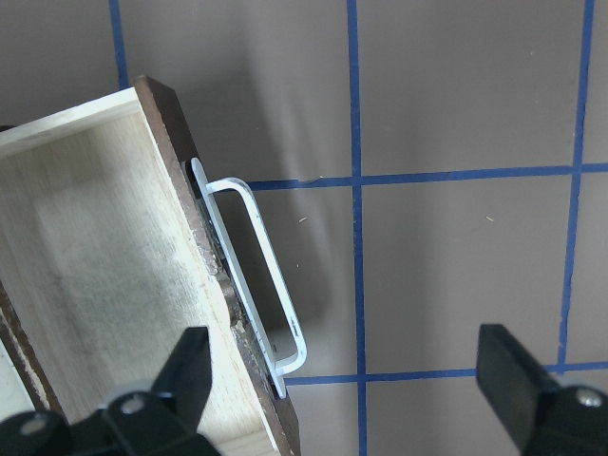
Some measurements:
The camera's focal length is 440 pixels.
<question>So how far away from us is the surface at (554, 277) in this picture, in millimeters?</question>
<answer>501</answer>
<question>Report the point-to-point distance between the surface at (441, 58) and the surface at (522, 156). Use millimeters.</question>
<answer>135</answer>
<question>distance from camera to the surface at (441, 58), in millimeters?</question>
<answer>451</answer>
<question>Camera-to-surface at (406, 160) range, in millimeters?</question>
<answer>472</answer>
<question>How far is the surface at (554, 277) to the surface at (406, 160), in millimeters?</question>
<answer>218</answer>
